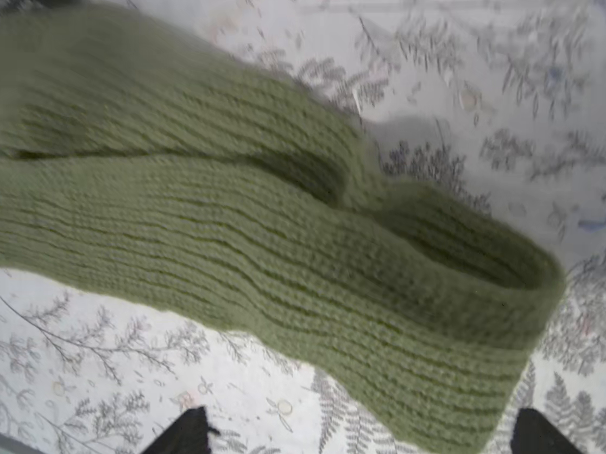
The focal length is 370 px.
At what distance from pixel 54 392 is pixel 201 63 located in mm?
227

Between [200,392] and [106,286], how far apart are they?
81 millimetres

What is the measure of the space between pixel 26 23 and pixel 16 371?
210 millimetres

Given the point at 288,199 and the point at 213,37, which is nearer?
the point at 288,199

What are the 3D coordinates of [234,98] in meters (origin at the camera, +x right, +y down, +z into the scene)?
(-0.033, -0.061, 0.193)

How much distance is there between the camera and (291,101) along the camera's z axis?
0.184 m

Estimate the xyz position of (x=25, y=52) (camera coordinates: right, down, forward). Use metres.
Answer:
(-0.150, -0.091, 0.228)

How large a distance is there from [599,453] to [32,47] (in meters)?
0.354

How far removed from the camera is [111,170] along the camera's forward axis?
0.219 meters

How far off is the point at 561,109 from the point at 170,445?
0.592 ft

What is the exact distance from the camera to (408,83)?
168 mm

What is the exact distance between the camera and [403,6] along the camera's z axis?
0.165m

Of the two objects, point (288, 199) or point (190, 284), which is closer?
point (288, 199)

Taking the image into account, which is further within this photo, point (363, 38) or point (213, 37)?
point (213, 37)

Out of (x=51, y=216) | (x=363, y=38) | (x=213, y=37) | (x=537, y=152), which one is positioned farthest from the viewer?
(x=51, y=216)

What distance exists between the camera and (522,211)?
15.6 centimetres

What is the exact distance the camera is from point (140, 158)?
212 millimetres

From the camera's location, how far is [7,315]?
281 mm

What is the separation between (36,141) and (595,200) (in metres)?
0.283

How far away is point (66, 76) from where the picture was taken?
0.215 m

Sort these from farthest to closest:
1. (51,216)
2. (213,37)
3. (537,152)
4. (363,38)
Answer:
(51,216) > (213,37) > (363,38) > (537,152)

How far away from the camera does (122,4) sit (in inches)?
8.61

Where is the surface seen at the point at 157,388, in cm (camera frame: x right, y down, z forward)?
(-8.6, 9.3, 24.4)
